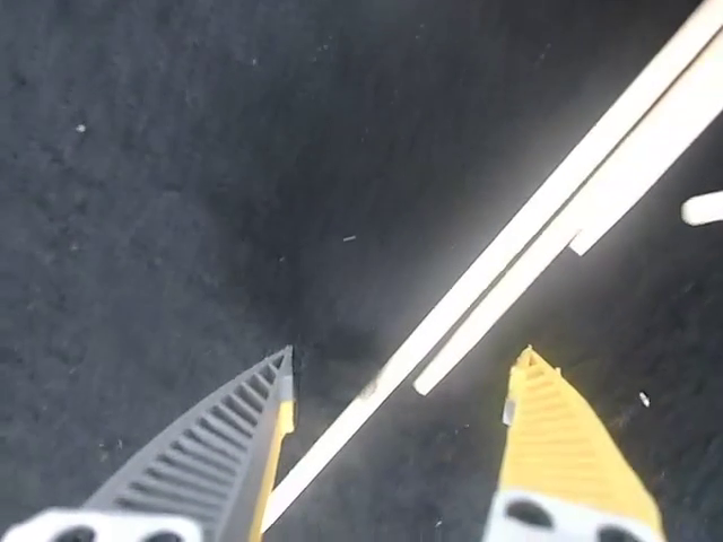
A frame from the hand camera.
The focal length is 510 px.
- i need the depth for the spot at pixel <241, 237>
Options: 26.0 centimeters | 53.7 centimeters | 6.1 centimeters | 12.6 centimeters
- 12.6 centimeters
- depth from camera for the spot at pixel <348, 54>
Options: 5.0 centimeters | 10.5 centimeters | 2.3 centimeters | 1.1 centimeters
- 10.5 centimeters
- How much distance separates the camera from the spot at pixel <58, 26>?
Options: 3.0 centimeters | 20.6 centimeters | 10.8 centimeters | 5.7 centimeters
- 10.8 centimeters
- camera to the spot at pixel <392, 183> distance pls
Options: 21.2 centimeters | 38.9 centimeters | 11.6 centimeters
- 11.6 centimeters
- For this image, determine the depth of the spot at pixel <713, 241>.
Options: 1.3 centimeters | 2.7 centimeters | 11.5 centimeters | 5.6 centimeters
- 11.5 centimeters
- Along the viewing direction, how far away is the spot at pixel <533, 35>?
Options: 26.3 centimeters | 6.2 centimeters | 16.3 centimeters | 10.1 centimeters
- 10.1 centimeters
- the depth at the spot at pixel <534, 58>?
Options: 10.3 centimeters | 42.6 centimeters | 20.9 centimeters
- 10.3 centimeters
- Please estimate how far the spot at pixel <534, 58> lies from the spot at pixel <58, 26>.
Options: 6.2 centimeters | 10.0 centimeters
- 10.0 centimeters
